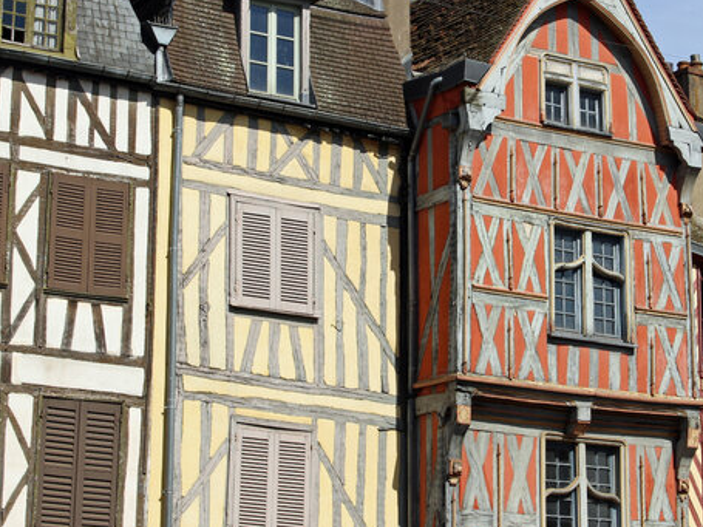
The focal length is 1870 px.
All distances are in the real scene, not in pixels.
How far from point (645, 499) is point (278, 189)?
5568mm

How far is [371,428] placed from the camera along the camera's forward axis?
67.7 feet

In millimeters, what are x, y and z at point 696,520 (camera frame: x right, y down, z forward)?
(4509, 3361, 24272)

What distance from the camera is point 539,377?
2086cm

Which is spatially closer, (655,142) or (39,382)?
(39,382)

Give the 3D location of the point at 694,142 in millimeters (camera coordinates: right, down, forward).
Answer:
(4173, -1468, 22549)

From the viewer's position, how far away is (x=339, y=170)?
830 inches

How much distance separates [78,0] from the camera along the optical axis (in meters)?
19.8

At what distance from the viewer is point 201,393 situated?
19.5m

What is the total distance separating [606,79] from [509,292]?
126 inches

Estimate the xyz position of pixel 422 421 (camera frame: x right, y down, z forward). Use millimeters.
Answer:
(788, 1748, 20714)

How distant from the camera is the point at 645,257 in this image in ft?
72.3

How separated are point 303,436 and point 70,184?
3657mm

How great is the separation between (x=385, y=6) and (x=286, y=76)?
8.04ft

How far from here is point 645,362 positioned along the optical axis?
2168 centimetres

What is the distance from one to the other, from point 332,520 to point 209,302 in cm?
270

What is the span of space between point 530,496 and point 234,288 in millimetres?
4049

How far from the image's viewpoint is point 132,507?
61.8 feet

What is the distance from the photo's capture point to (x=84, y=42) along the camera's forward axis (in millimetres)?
19626
